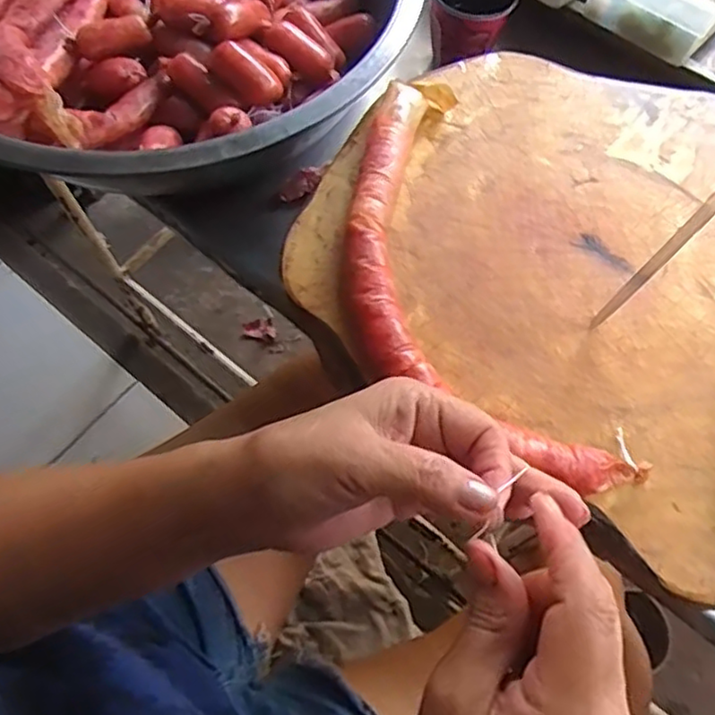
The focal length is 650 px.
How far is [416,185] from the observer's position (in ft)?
1.559

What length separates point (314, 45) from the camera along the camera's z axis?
547 millimetres

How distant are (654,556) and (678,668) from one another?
0.882m

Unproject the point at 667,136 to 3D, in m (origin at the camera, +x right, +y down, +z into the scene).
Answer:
(0.254, -0.180, 0.501)

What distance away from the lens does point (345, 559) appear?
1.082 metres

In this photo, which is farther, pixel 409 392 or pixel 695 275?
pixel 695 275

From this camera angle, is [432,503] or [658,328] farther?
[658,328]

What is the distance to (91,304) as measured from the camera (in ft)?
4.185

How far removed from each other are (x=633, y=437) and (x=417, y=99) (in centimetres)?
28.7

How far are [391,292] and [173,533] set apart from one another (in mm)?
189

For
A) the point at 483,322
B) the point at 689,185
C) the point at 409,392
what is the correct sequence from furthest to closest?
the point at 689,185 > the point at 483,322 > the point at 409,392

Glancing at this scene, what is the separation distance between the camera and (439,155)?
19.09 inches

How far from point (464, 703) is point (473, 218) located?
0.318m

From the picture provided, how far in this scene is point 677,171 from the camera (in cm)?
49.0

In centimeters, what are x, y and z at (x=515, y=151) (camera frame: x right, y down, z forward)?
(12.4, -16.2, 48.9)

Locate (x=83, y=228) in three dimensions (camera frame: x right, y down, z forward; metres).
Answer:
(-0.398, -0.191, 0.950)

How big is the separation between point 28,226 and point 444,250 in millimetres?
1176

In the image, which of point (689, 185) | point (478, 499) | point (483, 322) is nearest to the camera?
point (478, 499)

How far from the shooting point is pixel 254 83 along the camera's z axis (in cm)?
52.3

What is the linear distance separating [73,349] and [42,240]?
28.3 centimetres

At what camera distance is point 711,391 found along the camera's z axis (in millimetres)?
419

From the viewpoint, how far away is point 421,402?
0.966 feet

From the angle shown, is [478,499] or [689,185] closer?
[478,499]
